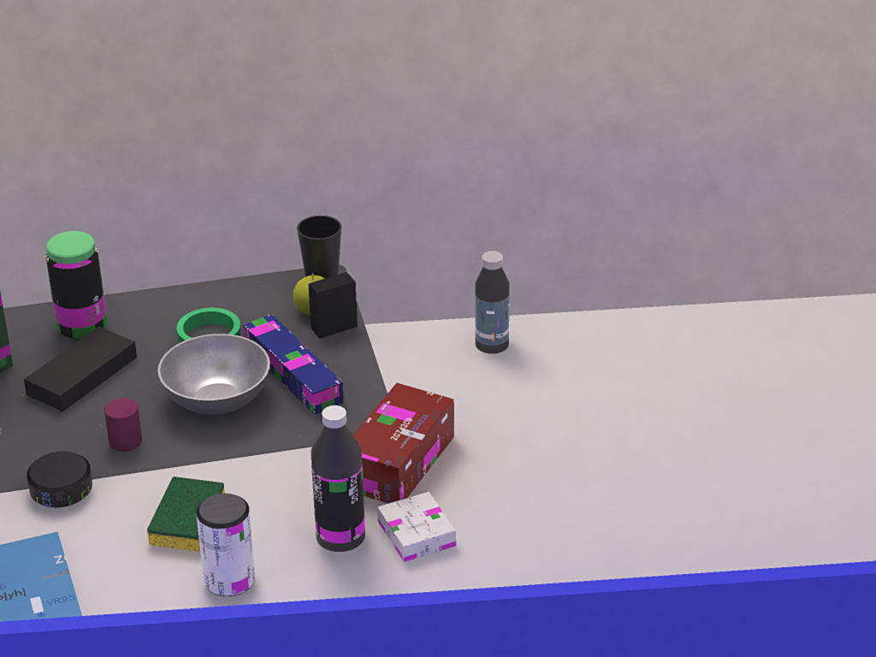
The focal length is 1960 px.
Let me know the depth of the sponge at pixel 180,513. Use metres. Answer in a sentence.
Looking through the camera, the sponge at pixel 180,513 is about 2.58 m away.
Say whether the bowl at pixel 214,373 is located less than 4.9 m from the camera that shot this.
Yes.
How far is the bottle at pixel 492,305 from me, looking through this camera in metres? Answer in a sentence.
The depth of the bottle at pixel 492,305 is 2.86 m.
What is the Euclidean distance between the bottle at pixel 492,305 and the bowl at pixel 214,373 in metres? Reply in plain English.
Straight-line distance, the bottle at pixel 492,305 to the bowl at pixel 214,373: 0.42 m.
